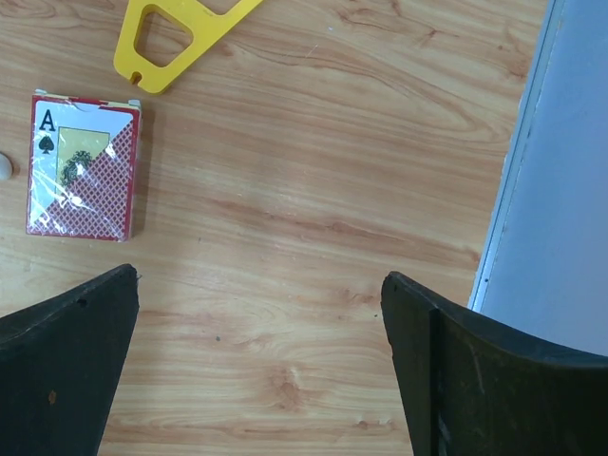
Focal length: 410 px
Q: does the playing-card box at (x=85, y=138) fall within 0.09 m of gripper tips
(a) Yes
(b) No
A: (b)
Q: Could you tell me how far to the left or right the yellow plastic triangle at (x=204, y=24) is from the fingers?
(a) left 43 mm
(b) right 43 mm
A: (a)
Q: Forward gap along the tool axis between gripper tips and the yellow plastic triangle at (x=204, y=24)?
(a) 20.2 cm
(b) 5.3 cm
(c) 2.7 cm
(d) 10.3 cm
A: (a)
